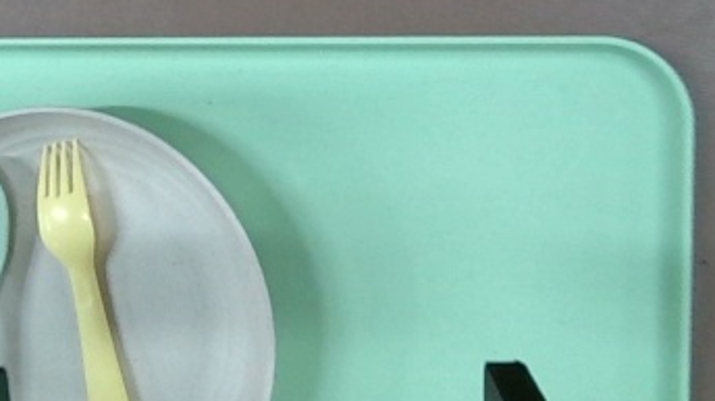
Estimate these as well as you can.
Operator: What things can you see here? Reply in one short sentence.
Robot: There is a tray, a plate, a fork, the edge of another item at the far left, and dark gripper tips.
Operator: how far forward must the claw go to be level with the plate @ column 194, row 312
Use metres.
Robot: 0.186
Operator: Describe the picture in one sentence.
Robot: A wrist camera looks down on a mint-green tray with rounded corners, holding a grey plate with a pale yellow fork on it.
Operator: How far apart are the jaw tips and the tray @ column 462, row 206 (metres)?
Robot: 0.186
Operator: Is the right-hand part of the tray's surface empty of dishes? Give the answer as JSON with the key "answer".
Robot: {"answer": "yes"}
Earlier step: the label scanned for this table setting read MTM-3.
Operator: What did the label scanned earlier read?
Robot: MTM-3
